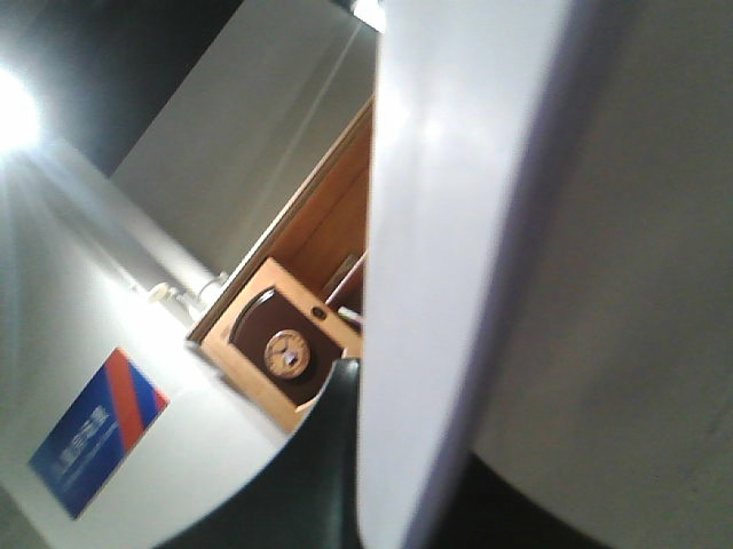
Question: the spot at (439,411) further from lens than the spot at (567,50)
A. Yes
B. No
Answer: A

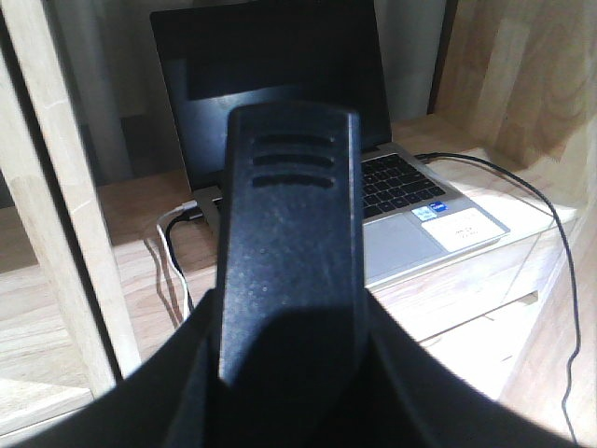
Question: the spot at (164,353) further from lens than the spot at (505,399)
A. No
B. Yes
Answer: A

